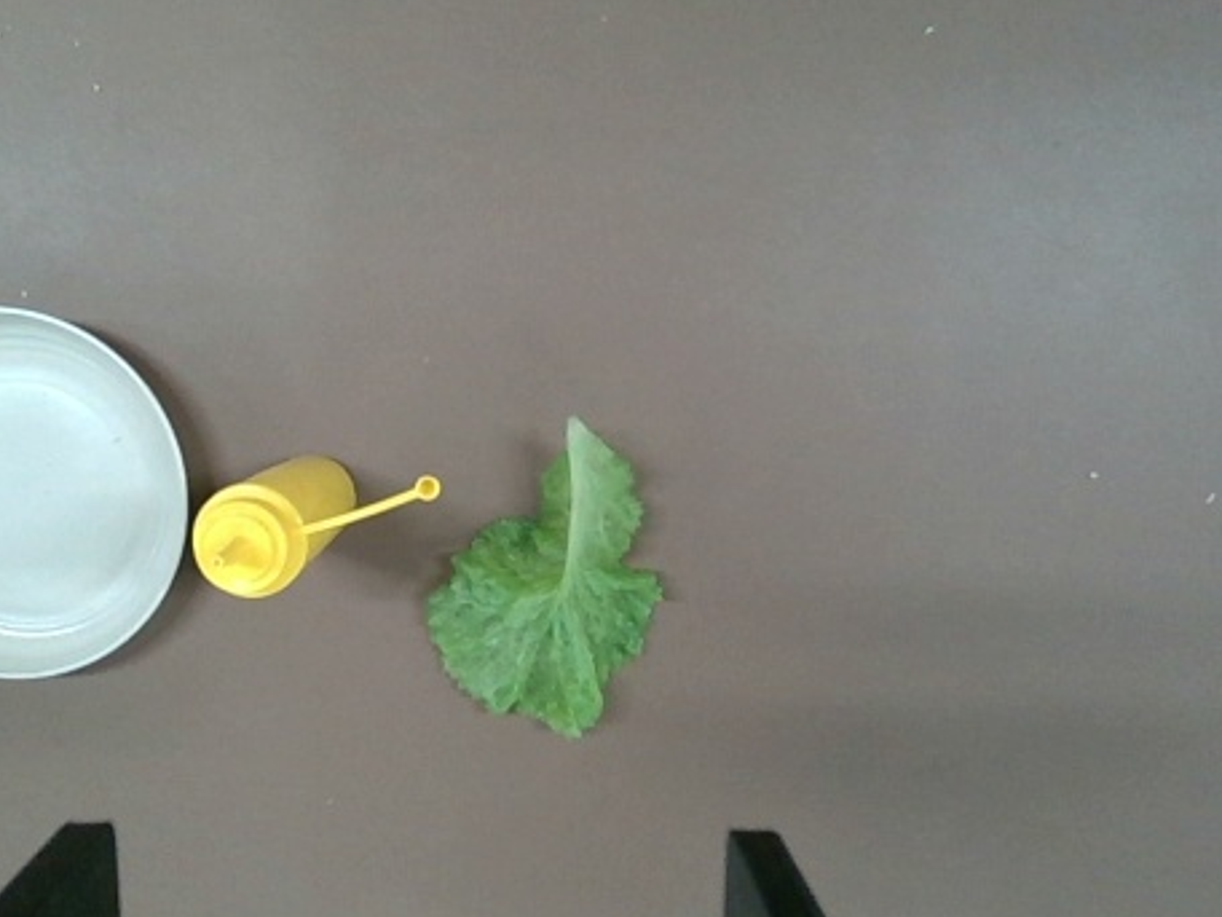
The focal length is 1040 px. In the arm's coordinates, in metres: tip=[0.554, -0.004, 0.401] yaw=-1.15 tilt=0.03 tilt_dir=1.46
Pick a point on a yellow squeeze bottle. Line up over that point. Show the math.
Yellow squeeze bottle: pixel (269, 524)
Where the gripper would land: (494, 513)
Offset right in the picture: about -0.086 m
Offset up in the picture: about 0.016 m
Picture right, in the arm's axes = (cos(yaw), sin(yaw)) = (cos(-1.15), sin(-1.15)) = (0.408, -0.913)
Picture up, in the arm's axes = (-sin(yaw), cos(yaw)) = (0.913, 0.408)
Move = offset right * picture right + offset up * picture up = -0.086 * (0.408, -0.913) + 0.016 * (0.913, 0.408) = (-0.020, 0.085) m
New position = tip + move = (0.554, -0.004) + (-0.020, 0.085) = (0.534, 0.081) m
Distance to move = sqrt((-0.020)^2 + 0.085^2) = 0.087 m
Lined up already (within 0.02 m)? 0.087 >= 0.02, so no
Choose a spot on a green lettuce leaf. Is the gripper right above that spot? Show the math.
Green lettuce leaf: pixel (542, 612)
Where the gripper would land: (494, 513)
Offset right in the picture: about 0.025 m
Offset up in the picture: about -0.049 m
Picture right, in the arm's axes = (cos(yaw), sin(yaw)) = (cos(-1.15), sin(-1.15)) = (0.408, -0.913)
Picture up, in the arm's axes = (-sin(yaw), cos(yaw)) = (0.913, 0.408)
Move = offset right * picture right + offset up * picture up = 0.025 * (0.408, -0.913) + (-0.049) * (0.913, 0.408) = (-0.035, -0.043) m
New position = tip + move = (0.554, -0.004) + (-0.035, -0.043) = (0.519, -0.047) m
Distance to move = sqrt((-0.035)^2 + (-0.043)^2) = 0.055 m
Lined up (within 0.02 m)? 0.055 >= 0.02, so no
